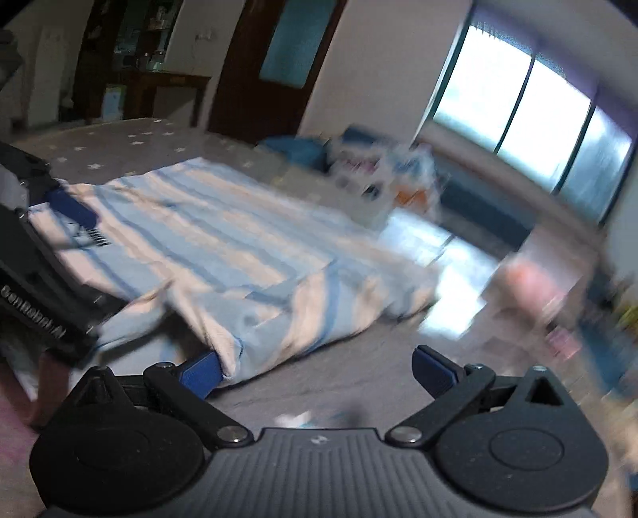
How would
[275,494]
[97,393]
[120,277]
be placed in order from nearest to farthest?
1. [275,494]
2. [97,393]
3. [120,277]

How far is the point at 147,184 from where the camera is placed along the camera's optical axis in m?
0.321

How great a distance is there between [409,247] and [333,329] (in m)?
0.278

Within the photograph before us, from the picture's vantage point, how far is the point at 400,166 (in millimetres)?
1497

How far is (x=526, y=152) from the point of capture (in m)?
2.040

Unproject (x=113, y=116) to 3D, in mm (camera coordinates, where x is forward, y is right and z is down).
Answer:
(3041, -3023, -2318)

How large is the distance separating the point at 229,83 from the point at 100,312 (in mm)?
2666

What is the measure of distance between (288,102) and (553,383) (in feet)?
8.141

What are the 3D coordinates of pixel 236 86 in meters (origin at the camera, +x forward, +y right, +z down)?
(2.136, -0.743, -1.659)

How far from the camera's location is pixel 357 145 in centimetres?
156.1

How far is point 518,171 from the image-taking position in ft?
6.486

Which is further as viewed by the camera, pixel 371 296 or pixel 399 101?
pixel 399 101

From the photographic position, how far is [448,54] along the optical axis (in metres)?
1.428

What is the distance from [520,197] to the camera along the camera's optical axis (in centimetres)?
204.5

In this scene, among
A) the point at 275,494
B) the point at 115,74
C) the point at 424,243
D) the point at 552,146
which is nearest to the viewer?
the point at 275,494

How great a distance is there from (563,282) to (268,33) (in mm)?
2784

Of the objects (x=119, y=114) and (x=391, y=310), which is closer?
(x=391, y=310)

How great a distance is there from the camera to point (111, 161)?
0.368 meters

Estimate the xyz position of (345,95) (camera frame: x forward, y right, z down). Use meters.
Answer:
(1.790, 0.168, -1.260)

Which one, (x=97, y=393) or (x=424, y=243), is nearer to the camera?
(x=97, y=393)

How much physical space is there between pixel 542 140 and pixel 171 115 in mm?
3497

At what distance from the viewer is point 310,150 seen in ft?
4.679

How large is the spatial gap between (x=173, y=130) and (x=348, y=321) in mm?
663
